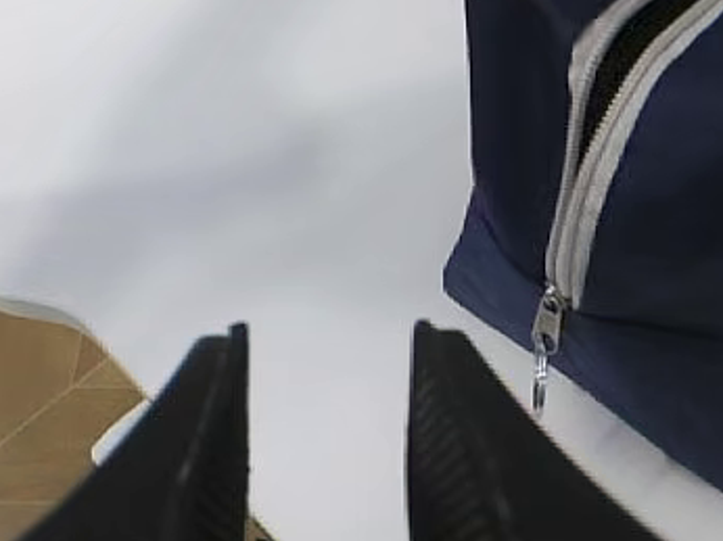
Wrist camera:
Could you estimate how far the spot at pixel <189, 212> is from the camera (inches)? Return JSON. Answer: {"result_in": 18.6}
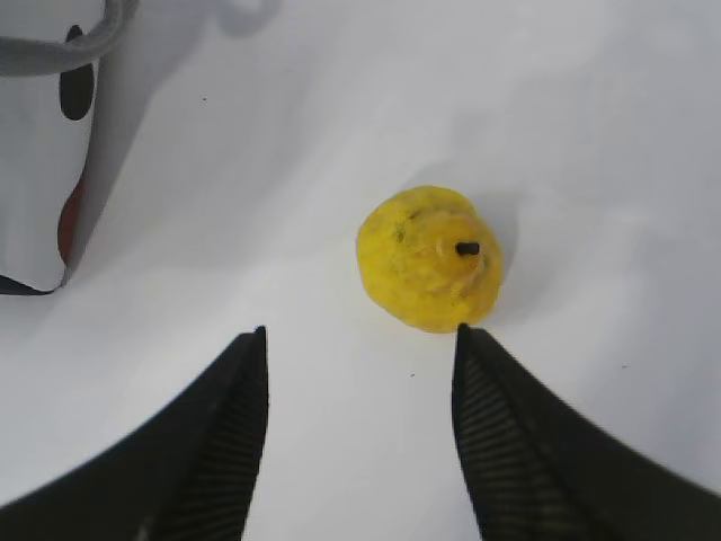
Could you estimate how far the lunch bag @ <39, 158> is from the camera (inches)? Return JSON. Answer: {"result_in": 11.0}
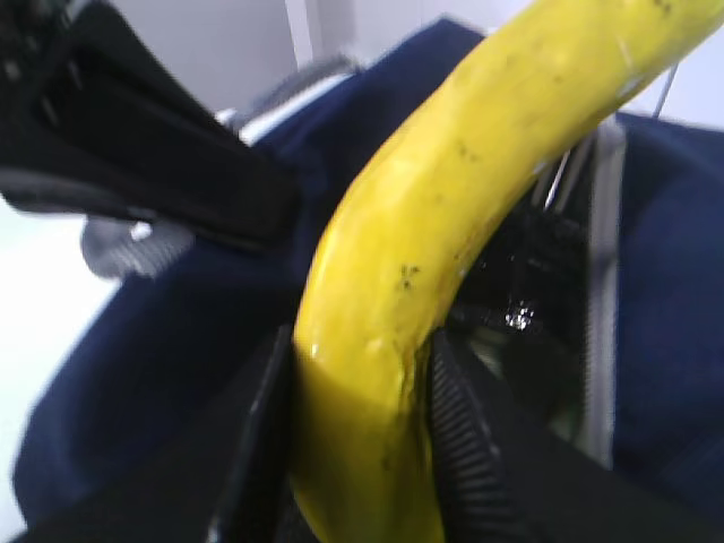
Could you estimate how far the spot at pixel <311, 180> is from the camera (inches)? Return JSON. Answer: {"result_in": 6.4}
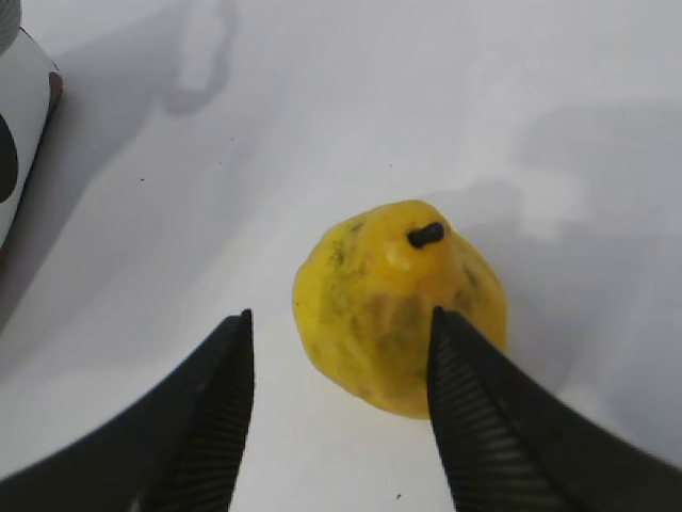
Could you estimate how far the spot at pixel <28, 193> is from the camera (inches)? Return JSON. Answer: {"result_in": 12.6}
